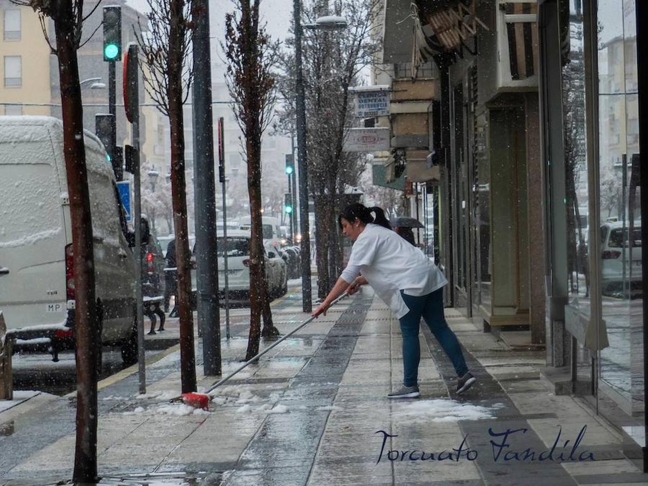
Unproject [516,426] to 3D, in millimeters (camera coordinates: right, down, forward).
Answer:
(1234, 1178, 7828)

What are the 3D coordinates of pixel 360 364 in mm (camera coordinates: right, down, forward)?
(385, 1269, 12727)

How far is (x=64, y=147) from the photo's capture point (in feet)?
21.3

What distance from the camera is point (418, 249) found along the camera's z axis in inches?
409

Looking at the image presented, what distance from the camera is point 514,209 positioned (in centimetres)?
1463

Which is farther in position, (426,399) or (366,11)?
(366,11)

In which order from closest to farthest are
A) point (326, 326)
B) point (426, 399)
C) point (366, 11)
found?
point (426, 399)
point (326, 326)
point (366, 11)

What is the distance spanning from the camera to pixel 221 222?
2800 inches

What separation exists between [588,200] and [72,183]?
3.28 meters

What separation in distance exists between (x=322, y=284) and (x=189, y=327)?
20.5 m

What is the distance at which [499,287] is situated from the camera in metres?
14.8

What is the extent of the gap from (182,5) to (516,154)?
550 centimetres

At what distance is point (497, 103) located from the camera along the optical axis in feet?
47.4

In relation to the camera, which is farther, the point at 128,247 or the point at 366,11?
the point at 366,11

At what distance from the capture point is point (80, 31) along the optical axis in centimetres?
672

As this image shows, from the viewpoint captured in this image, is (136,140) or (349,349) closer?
(136,140)

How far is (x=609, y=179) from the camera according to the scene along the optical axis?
23.5 feet

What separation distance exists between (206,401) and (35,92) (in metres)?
71.3

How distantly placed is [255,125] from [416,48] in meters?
3.09

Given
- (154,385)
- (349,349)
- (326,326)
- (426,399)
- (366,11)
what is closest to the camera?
(426,399)

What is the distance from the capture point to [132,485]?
646 cm

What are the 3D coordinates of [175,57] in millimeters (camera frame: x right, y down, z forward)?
(-1293, -1612, 10617)

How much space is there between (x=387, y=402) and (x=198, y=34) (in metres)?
4.81
